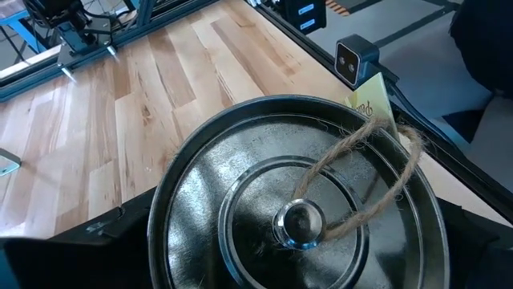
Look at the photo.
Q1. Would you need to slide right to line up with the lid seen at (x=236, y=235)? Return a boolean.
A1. False

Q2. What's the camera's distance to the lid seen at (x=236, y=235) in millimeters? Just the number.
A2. 70

